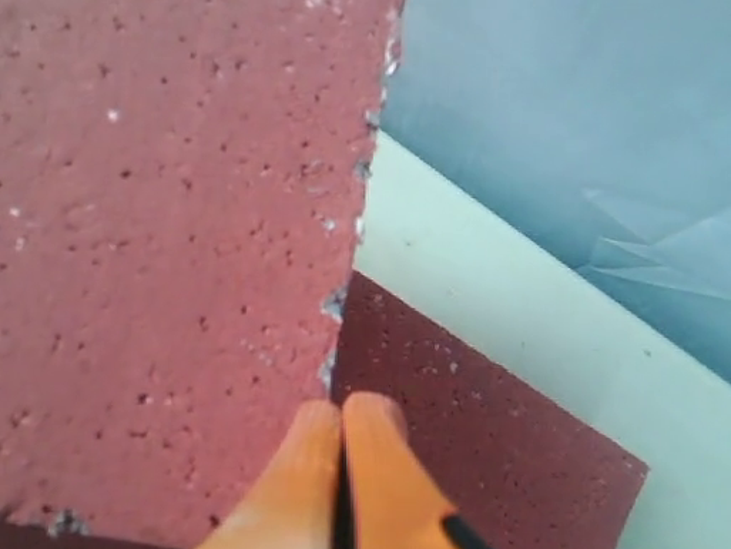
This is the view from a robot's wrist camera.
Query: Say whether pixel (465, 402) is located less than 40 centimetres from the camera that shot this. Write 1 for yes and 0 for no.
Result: 1
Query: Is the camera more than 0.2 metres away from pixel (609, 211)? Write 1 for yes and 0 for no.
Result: 1
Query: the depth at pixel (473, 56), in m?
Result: 0.296 metres
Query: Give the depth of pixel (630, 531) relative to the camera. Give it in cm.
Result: 31.5 centimetres
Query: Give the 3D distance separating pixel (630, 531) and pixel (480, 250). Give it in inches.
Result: 5.5 inches
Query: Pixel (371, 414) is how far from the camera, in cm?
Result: 10.7 centimetres
